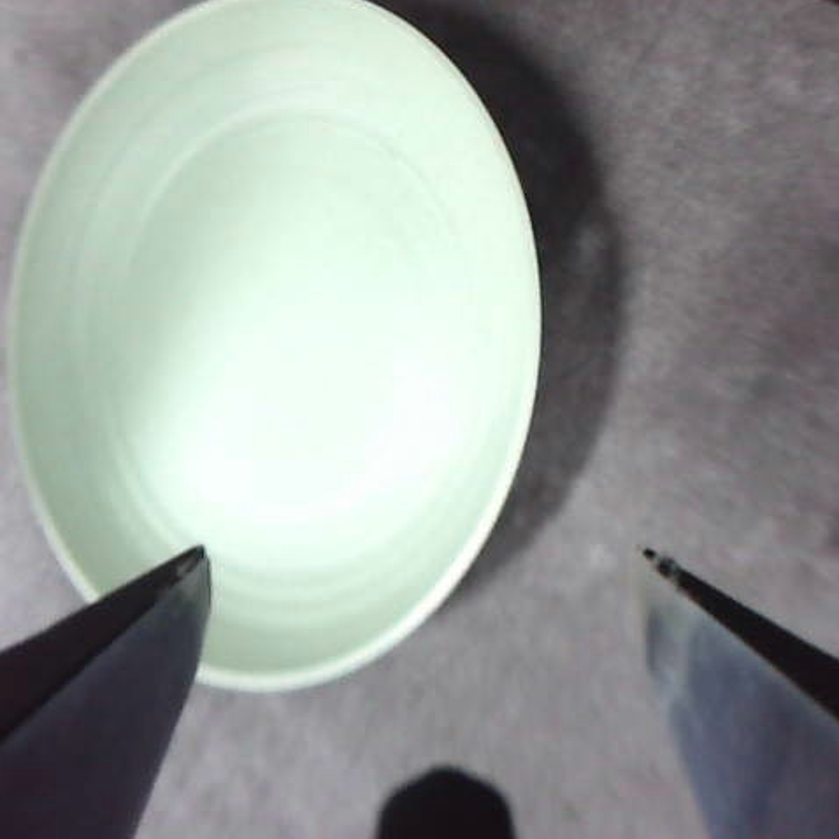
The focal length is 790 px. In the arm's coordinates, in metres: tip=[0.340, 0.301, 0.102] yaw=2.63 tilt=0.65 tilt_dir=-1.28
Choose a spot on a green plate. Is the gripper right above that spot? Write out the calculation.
Green plate: at (274, 346)
Spot straight below the gripper: (589, 532)
Gap right in the image: about -0.102 m
Gap up in the image: about 0.055 m
Image right, in the arm's axes = (cos(yaw), sin(yaw)) = (cos(2.63), sin(2.63)) = (-0.872, 0.490)
Image up, in the arm's axes = (-sin(yaw), cos(yaw)) = (-0.490, -0.872)
Move = gap right * image right + gap up * image up = -0.102 * (-0.872, 0.490) + 0.055 * (-0.490, -0.872) = (0.062, -0.098) m
New position = tip + move = (0.340, 0.301) + (0.062, -0.098) = (0.402, 0.203) m
Length of the move = sqrt(0.062^2 + (-0.098)^2) = 0.116 m
Lined up (within 0.02 m)? 0.116 >= 0.02, so no
